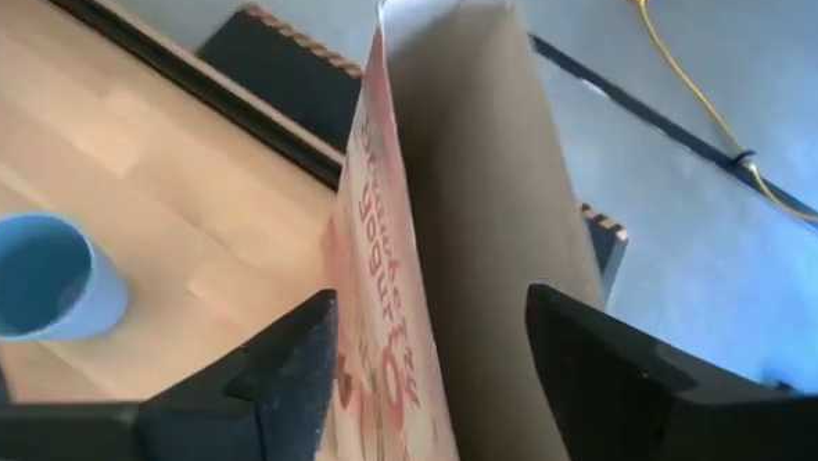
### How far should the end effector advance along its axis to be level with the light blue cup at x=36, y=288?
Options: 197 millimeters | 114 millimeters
197 millimeters

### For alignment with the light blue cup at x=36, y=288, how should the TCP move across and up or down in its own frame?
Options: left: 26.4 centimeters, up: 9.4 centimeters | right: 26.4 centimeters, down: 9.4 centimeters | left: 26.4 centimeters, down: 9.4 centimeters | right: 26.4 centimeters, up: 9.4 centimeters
left: 26.4 centimeters, down: 9.4 centimeters

